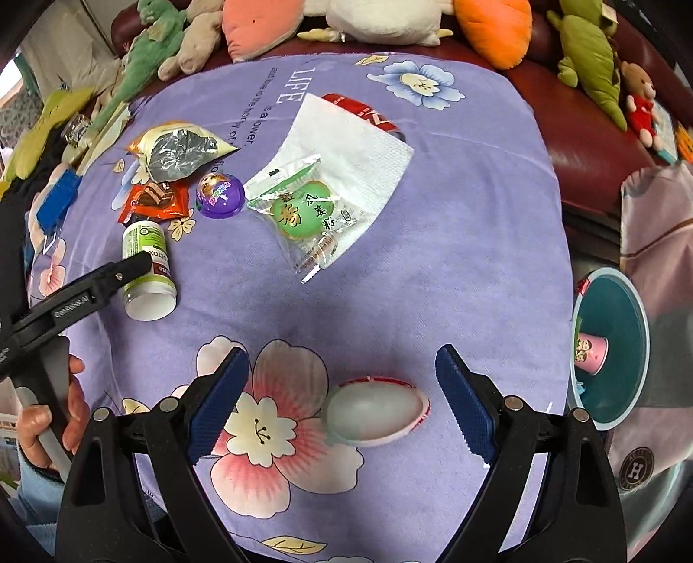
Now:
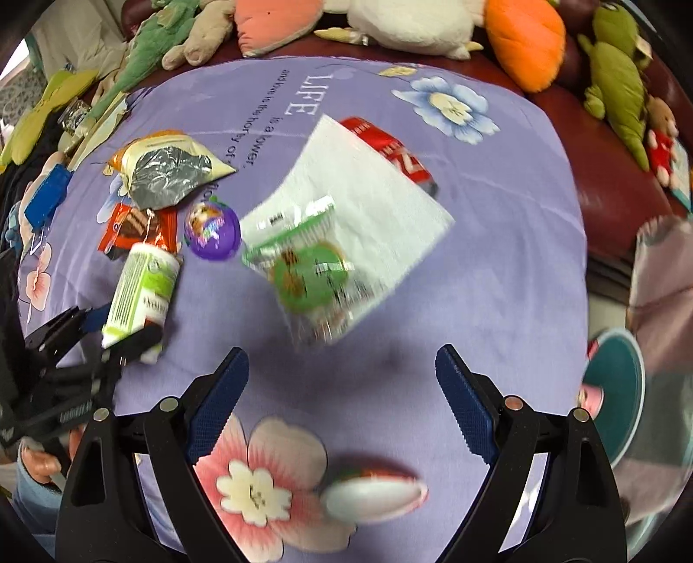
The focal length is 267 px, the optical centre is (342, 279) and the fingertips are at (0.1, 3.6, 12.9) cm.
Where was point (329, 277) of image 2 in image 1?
[319, 207]
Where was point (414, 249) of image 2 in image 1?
[387, 182]
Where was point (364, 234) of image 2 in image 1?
[346, 177]
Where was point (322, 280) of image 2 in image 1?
[313, 210]
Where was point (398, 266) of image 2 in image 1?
[376, 197]
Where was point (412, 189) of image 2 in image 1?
[382, 135]
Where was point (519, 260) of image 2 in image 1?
[489, 193]
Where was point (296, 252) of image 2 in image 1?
[290, 193]
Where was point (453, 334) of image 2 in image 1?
[434, 257]
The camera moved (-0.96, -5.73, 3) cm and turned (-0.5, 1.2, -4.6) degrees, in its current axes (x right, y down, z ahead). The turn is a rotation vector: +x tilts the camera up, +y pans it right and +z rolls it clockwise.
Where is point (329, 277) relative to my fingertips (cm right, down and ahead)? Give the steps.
Match in image 1: (319, 207)
Lens distortion: small
Without the rotation = (319, 207) rotated by (0.5, -1.2, 4.6) degrees = (319, 203)
Parallax in y = 203 - 277 = -74 px
Pixels from centre = 203 - 279 = -76 px
Depth = (focal length * move down - pixels from centre * move ahead) / parallax = (267 * (-5.73) - (-76) * 3) / (-74) = (-1529.91 - (-228)) / (-74) = -1301.91 / (-74) = 17.6 cm
Right of the camera = (x - centre x) * depth / focal length = (329 - 342) * 17.6 / 267 = -0.9 cm
Down from the camera = (y - centre y) * depth / focal length = (277 - 279) * 17.6 / 267 = -0.1 cm
From the fingertips = (right, down, depth) - fingertips = (-0.9, -0.1, 17.6) - (0.1, 3.6, 12.9) = (-1.0, -3.7, 4.7) cm
Would closing now pinch that exact spot? no
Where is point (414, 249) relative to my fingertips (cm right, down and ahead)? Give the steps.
Match in image 1: (387, 182)
Lens distortion: too large to triangulate
Estimated depth ≈ 16.9 cm
Right of the camera ≈ 4.7 cm
Down from the camera ≈ -2.0 cm
From the fingertips = (right, down, depth) - fingertips = (4.7, -2.0, 16.9) - (0.1, 3.6, 12.9) = (4.6, -5.6, 4.0) cm
Would closing now pinch that exact spot? no
